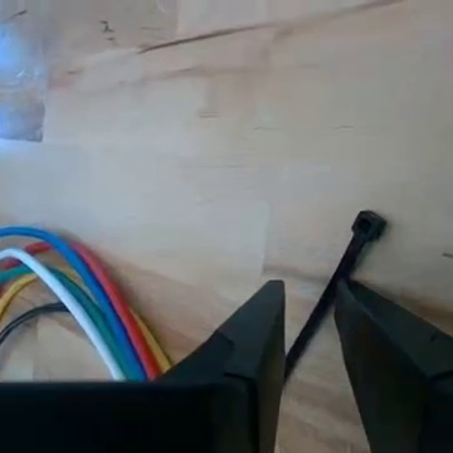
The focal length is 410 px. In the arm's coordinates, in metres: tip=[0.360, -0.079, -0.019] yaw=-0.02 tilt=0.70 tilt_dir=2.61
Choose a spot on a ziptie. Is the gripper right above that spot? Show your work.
Ziptie: pixel (332, 288)
Where the gripper would land: (320, 302)
Offset right in the image ≈ 0.011 m
Offset up in the image ≈ 0.007 m
Image right, in the arm's axes = (cos(yaw), sin(yaw)) = (cos(-0.02), sin(-0.02)) = (1.000, -0.020)
Image up, in the arm's axes = (-sin(yaw), cos(yaw)) = (0.020, 1.000)
Move = offset right × image right + offset up × image up = 0.011 × (1.000, -0.020) + 0.007 × (0.020, 1.000) = (0.011, 0.007) m
Target = tip + move = (0.360, -0.079) + (0.011, 0.007) = (0.371, -0.072) m
Distance to move = √(0.011² + 0.007²) = 0.013 m
Lined up (within 0.02 m)? 0.013 < 0.02, so yes
